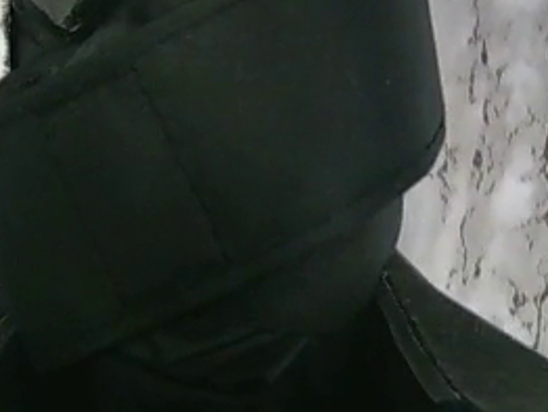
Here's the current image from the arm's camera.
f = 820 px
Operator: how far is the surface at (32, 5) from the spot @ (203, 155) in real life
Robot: 3.0 cm
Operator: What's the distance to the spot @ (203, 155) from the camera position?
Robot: 9.1 cm
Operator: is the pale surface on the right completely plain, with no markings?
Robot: no, the pale surface has dark streaky marks all over it.
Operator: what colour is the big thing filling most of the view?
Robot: it's a very dark colour, close to black with a slight green tint.
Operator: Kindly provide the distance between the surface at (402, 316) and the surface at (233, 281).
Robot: 2.1 cm
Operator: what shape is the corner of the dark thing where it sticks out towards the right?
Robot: it's a blunt, rounded corner.
